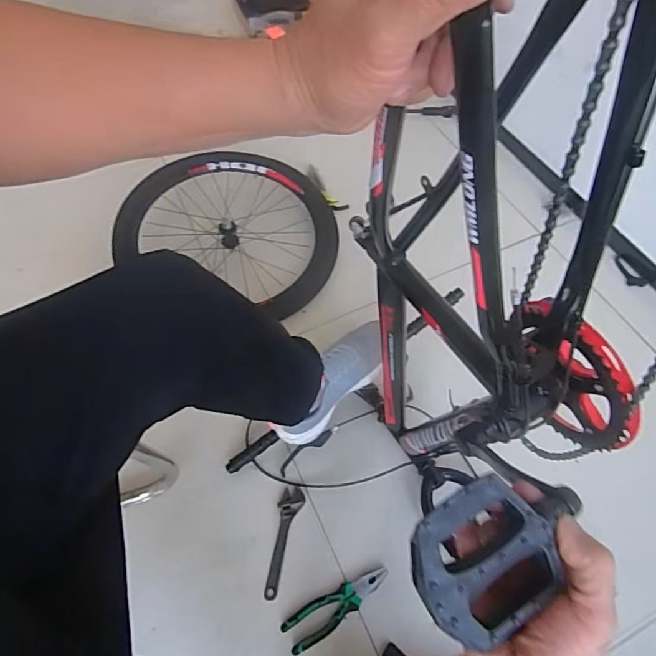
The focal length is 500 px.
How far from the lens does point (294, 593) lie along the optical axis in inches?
32.69

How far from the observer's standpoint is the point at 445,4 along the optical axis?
201 millimetres

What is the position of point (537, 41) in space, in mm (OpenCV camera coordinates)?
(148, -200, 342)

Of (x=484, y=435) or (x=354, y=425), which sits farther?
(x=354, y=425)

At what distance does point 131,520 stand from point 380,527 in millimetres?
453

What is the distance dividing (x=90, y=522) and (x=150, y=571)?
52.3 centimetres

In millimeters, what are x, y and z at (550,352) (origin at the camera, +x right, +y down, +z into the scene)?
(216, 24, 463)

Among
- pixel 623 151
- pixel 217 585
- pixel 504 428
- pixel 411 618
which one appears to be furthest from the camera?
pixel 217 585

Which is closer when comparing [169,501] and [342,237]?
[169,501]

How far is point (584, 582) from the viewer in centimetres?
26.8

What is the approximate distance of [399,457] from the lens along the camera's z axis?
0.921 meters

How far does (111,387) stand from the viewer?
507 mm

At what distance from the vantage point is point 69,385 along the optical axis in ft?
1.632

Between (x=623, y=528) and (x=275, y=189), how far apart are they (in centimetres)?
108.3

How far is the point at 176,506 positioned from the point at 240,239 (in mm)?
627

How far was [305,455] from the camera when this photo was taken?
957mm

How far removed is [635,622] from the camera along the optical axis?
726 mm

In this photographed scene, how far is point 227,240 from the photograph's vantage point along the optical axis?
4.059 ft

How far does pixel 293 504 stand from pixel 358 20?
2.731 ft

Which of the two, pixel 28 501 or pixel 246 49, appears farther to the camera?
pixel 28 501

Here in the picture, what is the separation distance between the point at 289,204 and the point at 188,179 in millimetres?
268

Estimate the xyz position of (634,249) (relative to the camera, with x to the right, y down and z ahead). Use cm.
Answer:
(70.5, -17.9, 108.7)

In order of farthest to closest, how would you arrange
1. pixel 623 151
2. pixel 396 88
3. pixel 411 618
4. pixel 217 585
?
pixel 217 585 → pixel 411 618 → pixel 623 151 → pixel 396 88
